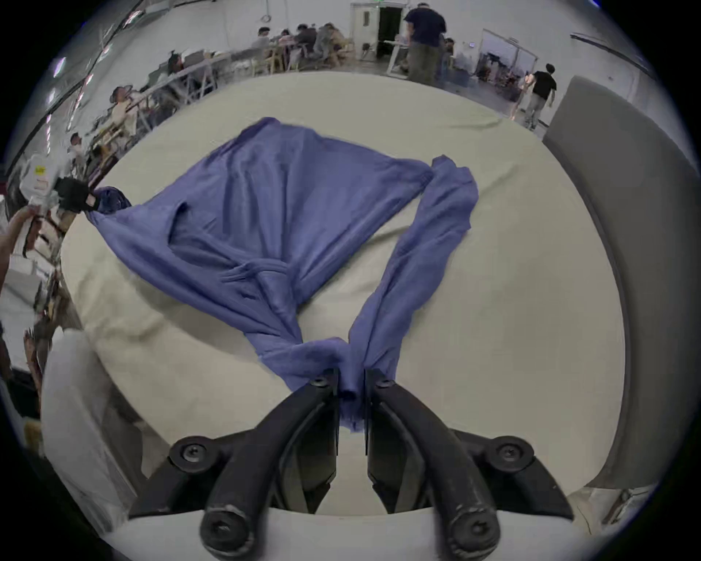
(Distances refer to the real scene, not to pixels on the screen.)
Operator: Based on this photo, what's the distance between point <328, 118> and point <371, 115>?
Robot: 110mm.
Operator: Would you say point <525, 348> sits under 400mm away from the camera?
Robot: Yes.
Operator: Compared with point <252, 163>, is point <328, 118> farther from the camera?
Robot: Yes.
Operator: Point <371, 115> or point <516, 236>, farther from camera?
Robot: Point <371, 115>.
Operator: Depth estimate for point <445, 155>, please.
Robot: 333mm.
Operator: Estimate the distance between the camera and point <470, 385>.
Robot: 175mm.
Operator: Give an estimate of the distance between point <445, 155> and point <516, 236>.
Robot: 206mm.
